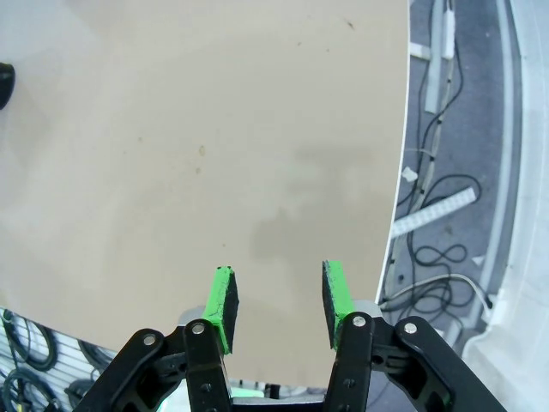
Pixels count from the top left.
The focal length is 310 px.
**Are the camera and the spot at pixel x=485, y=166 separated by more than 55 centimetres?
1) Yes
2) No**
1) Yes

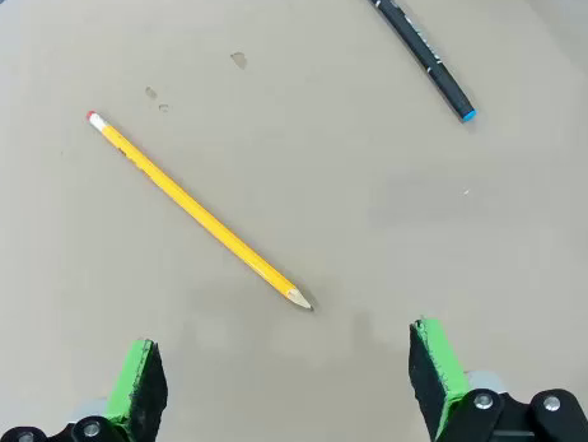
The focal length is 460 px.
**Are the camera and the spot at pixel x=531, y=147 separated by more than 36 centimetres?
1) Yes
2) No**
2) No

